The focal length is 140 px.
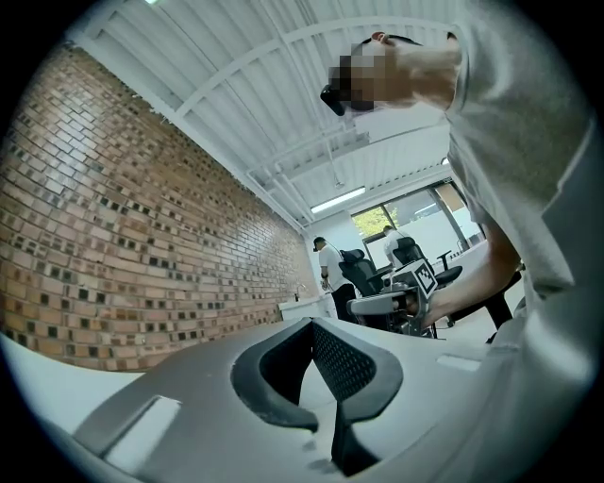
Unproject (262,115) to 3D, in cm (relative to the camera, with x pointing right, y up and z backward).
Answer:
(-55.7, 170.7, -148.9)

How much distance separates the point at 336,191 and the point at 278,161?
180.1cm

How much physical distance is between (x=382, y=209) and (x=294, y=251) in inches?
106.83

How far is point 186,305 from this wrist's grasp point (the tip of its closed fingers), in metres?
0.996

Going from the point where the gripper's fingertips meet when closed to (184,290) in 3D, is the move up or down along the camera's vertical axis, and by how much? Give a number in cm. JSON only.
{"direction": "down", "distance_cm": 24.7}

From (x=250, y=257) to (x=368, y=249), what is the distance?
3008 millimetres

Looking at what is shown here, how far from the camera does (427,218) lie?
321.5cm

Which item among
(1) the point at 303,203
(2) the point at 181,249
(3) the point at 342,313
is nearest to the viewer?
(2) the point at 181,249

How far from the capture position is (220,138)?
1.582m

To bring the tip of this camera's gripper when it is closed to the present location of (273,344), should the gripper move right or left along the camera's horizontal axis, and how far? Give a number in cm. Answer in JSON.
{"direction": "left", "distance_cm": 2.6}

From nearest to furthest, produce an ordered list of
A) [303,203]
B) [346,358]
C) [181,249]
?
1. [346,358]
2. [181,249]
3. [303,203]

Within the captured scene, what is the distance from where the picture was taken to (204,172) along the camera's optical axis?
4.038 feet

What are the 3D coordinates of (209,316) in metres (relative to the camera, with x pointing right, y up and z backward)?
(-0.650, -0.504, -0.799)

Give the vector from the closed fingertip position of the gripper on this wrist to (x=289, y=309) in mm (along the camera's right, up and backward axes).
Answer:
(-191, -755, -1497)

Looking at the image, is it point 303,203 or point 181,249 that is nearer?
point 181,249

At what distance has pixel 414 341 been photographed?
0.059 m

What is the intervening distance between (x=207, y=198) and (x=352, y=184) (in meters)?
3.135

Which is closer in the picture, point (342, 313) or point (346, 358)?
point (346, 358)

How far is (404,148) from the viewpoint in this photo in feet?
8.007

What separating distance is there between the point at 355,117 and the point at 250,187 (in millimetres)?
1827

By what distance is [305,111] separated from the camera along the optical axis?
1.560 m

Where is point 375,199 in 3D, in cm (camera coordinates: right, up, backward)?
(193.9, 118.9, -358.9)

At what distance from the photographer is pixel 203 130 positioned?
133.9 centimetres

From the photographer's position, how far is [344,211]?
372.6cm

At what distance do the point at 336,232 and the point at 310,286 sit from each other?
61.81 inches

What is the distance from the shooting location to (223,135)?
1.562 m

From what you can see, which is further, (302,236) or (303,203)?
(302,236)
